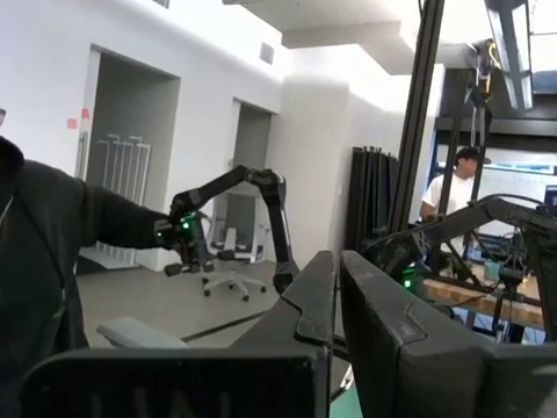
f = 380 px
Query: distance from camera to the point at (91, 28) (meters)? No need to be exact. Digits only.
Result: 3.3
Query: Answer this for the image: the point at (373, 37) closer to the camera than the point at (70, 28)? (Y/N)
Result: N
Query: What distance is the point at (236, 26) from the camera at (meters)? No need to be exact. Digits only.
Result: 4.3
Query: What's the camera's distance to the point at (187, 318) (meters)? No need to be exact. Digits only.
Result: 3.1
Query: what is distance between the point at (373, 37) and the point at (275, 125)
Measure in meters. No need to be exact. Digits only.
Result: 1.6
Query: The point at (236, 26) is how far from the point at (187, 318) (meters)? No need to be exact. Digits only.
Result: 3.2
